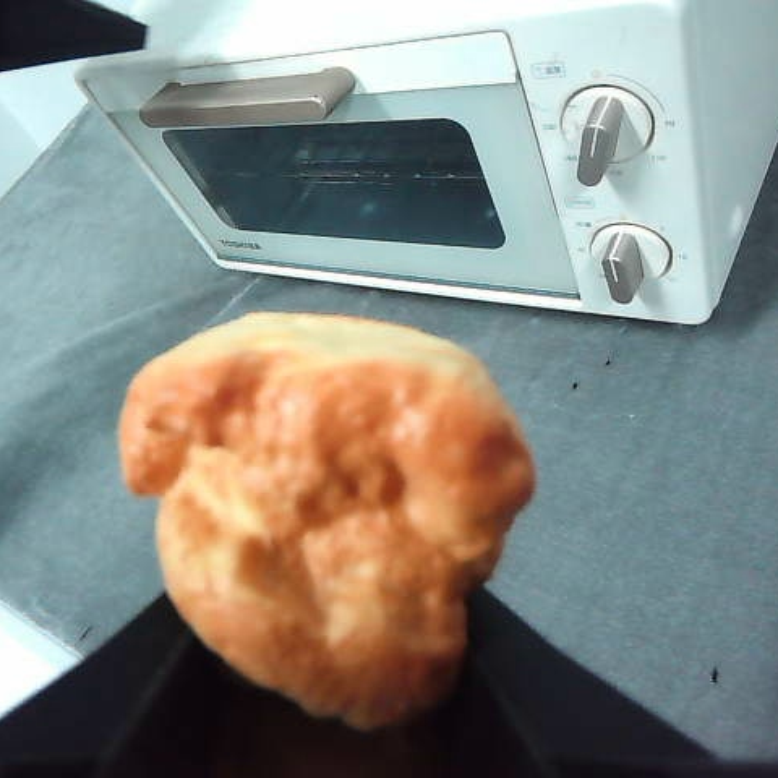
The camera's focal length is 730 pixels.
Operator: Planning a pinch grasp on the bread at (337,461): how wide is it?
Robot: It's about 0.048 meters across.
